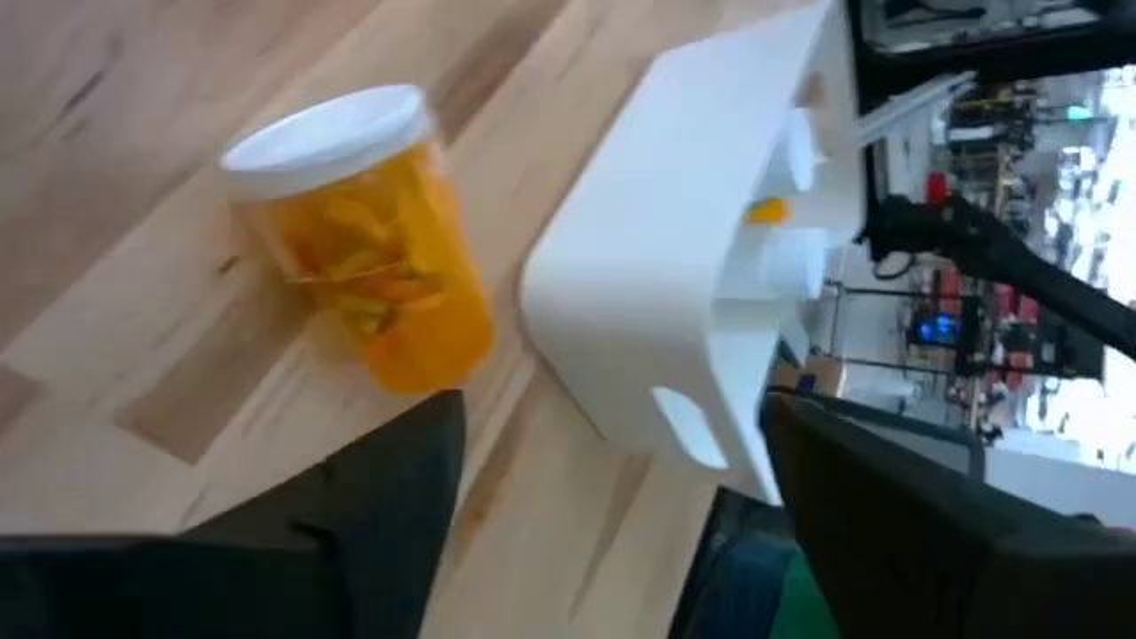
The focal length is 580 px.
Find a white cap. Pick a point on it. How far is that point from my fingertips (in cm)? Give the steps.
Where the fingertips would meet: at (625, 424), depth ~ 11.0 cm
White cap: at (316, 148), depth ~ 11.1 cm
Forward = object depth - fingertip depth = 11.1 - 11.0 = 0.1 cm
Right of the fingertips ~ -6.0 cm
Down from the fingertips ~ -5.3 cm
Distance = sqrt(forward**2 + right**2 + down**2) = sqrt(0.1**2 + (-6.0)**2 + (-5.3)**2) = 8.0 cm
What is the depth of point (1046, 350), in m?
3.014
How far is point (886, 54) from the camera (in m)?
0.607
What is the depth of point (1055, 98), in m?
3.798
